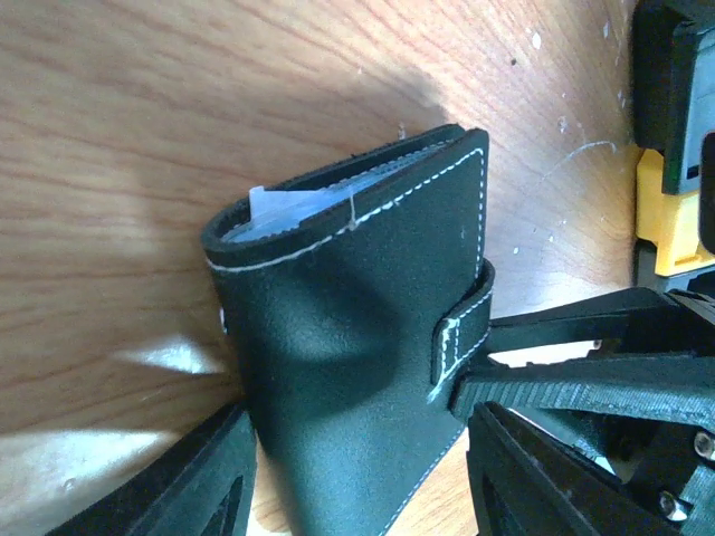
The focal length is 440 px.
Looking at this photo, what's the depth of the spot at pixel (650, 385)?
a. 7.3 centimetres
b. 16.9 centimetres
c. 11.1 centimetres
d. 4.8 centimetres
c
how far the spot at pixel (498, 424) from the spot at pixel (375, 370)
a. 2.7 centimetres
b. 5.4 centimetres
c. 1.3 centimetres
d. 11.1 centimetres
a
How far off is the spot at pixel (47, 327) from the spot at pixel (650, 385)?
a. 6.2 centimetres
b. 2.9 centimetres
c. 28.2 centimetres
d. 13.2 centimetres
d
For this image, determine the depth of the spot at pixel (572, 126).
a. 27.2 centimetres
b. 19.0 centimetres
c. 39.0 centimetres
b
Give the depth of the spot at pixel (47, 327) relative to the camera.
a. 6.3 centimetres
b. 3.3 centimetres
a
